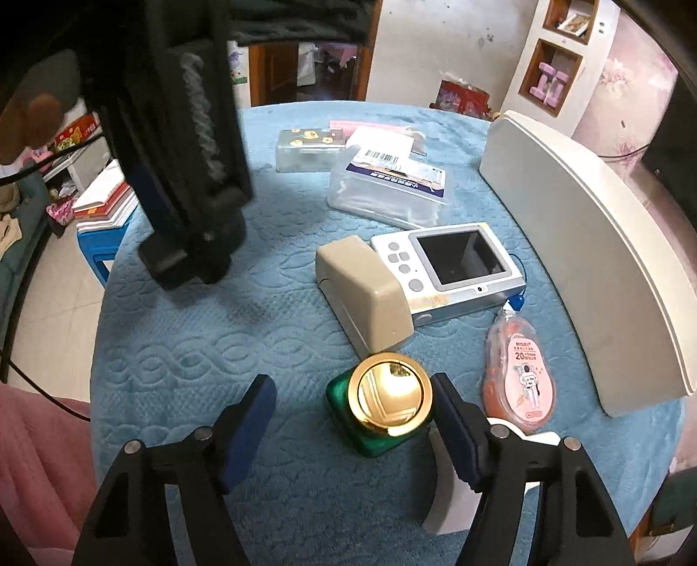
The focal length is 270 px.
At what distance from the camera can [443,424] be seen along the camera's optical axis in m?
0.089

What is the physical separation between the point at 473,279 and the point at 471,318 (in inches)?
1.02

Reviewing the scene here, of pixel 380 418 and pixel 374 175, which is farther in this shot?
pixel 374 175

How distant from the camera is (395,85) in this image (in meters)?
1.631

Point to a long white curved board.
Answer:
(587, 261)

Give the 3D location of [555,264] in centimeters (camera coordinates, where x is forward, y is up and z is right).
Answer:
(17.1, 3.5, 16.4)

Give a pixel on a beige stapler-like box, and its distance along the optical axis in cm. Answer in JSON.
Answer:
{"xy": [366, 296], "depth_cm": 10.9}

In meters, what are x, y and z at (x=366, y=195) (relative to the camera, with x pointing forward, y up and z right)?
(0.173, 0.076, 0.009)

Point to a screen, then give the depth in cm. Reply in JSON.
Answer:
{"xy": [453, 265], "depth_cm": 14.6}

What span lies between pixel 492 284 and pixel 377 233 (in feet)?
0.275

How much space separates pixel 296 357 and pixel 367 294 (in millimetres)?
52

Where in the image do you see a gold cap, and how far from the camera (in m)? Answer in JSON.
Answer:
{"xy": [387, 400], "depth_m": 0.089}

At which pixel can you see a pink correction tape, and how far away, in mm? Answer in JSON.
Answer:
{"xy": [518, 374], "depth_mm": 121}

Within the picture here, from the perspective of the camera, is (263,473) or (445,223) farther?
(445,223)

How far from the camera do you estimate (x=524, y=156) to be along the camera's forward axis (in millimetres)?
173

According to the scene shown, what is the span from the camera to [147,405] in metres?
0.106

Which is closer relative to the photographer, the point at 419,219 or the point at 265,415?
the point at 265,415

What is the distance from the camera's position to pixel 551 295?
0.174 meters

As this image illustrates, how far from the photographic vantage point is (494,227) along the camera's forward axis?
205 mm

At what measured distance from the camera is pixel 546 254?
7.06 inches

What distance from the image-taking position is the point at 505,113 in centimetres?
19.2

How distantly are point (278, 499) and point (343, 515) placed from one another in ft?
0.100
